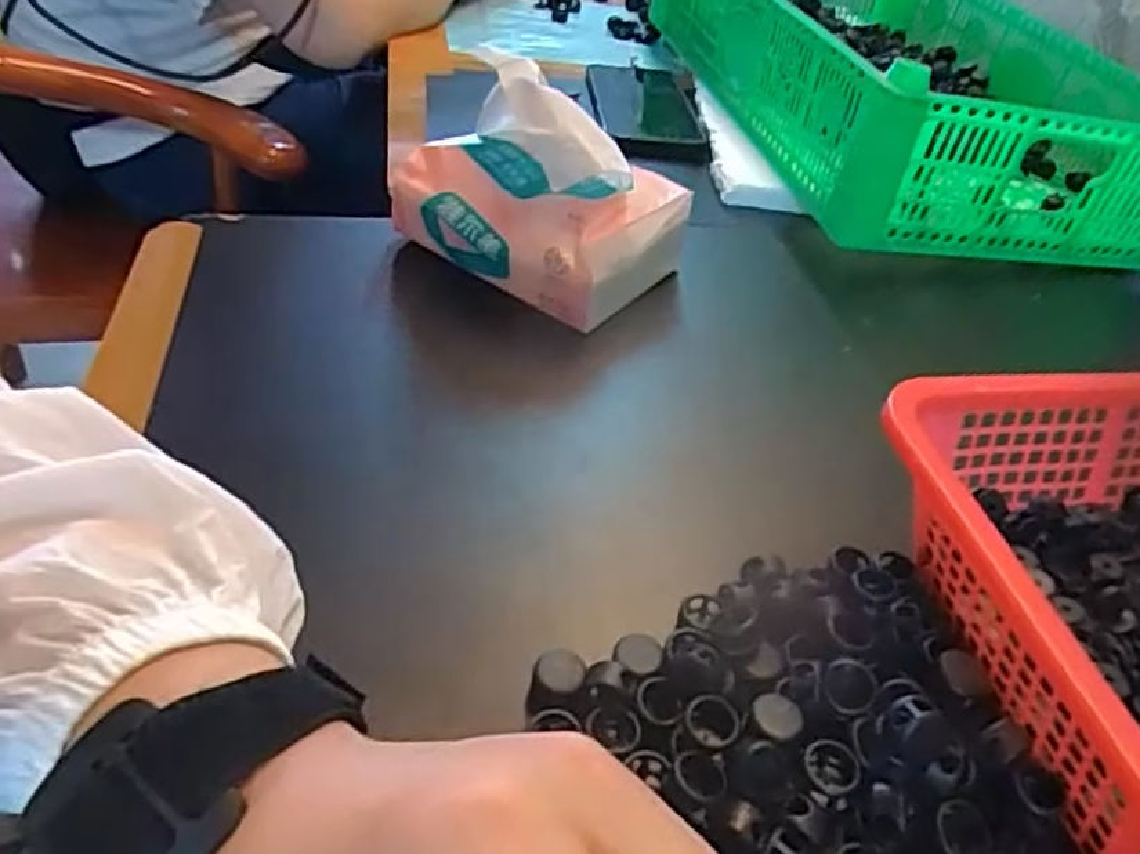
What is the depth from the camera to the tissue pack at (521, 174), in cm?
45.8
